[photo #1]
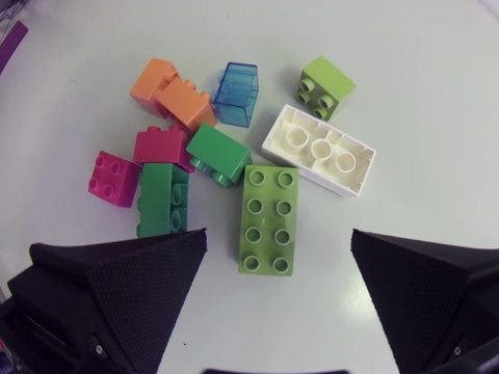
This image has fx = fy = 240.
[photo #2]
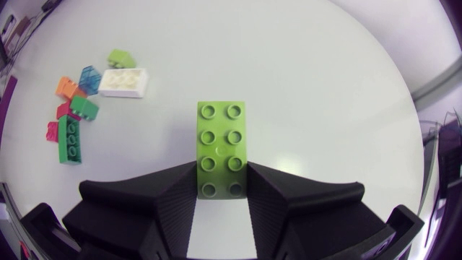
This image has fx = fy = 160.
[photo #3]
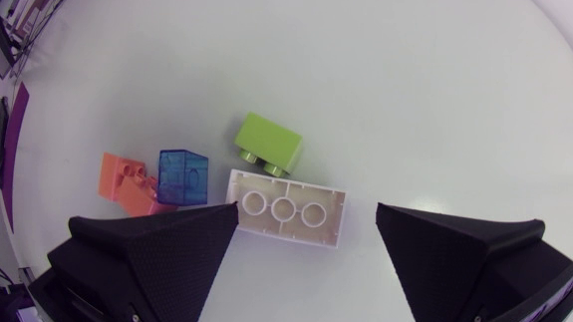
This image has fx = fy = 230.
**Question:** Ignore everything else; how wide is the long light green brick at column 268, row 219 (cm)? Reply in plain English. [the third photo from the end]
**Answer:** The long light green brick at column 268, row 219 measures 3.0 cm across.

